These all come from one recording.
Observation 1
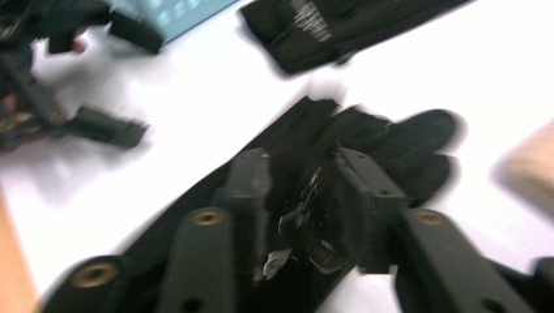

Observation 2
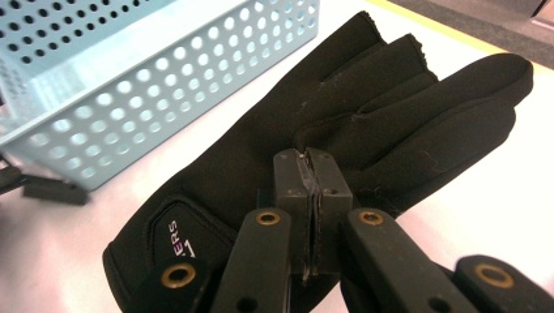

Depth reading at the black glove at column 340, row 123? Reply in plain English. Somewhere near 12.5 centimetres.
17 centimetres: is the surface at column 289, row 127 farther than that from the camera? Nope.
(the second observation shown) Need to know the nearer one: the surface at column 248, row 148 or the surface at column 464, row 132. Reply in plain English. The surface at column 464, row 132, by the look of it.
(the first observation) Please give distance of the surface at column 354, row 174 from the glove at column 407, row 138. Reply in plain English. Just about 10.4 centimetres.
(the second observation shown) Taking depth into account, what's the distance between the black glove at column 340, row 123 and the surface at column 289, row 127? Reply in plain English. Best guess: 2.3 centimetres.
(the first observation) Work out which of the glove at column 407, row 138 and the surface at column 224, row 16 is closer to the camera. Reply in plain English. The glove at column 407, row 138 sits closer.
